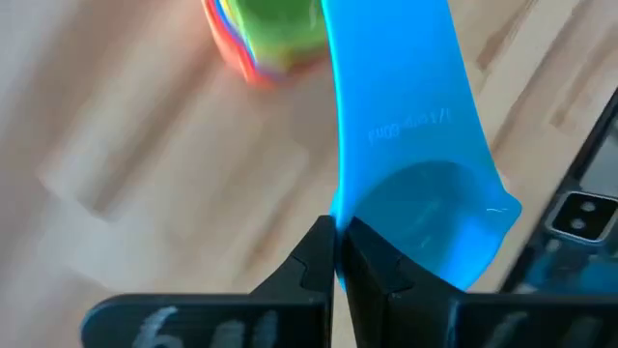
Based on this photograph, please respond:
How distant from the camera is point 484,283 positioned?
0.297m

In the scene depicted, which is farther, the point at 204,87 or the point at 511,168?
the point at 511,168

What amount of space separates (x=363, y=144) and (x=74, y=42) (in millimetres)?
200

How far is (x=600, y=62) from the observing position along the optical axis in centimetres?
30.8

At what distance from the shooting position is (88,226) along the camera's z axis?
20.0 centimetres

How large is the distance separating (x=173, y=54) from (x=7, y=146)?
111mm

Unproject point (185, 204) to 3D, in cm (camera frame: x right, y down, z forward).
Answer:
(-8.6, 1.9, 21.5)

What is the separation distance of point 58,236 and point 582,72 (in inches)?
18.14

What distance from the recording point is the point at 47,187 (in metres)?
0.191

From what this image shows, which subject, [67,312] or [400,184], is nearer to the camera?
[400,184]

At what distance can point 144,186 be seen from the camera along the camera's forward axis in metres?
0.206

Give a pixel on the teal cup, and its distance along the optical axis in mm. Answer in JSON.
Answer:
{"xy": [414, 184], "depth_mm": 106}

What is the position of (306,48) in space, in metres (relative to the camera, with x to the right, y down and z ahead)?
(-0.002, -0.067, 0.163)

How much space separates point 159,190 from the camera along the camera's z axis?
20.9 cm

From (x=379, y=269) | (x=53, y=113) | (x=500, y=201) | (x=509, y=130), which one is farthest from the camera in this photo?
(x=509, y=130)

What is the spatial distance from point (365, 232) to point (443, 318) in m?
0.049

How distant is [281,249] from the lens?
238 mm

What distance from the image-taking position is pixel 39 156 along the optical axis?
0.188 meters
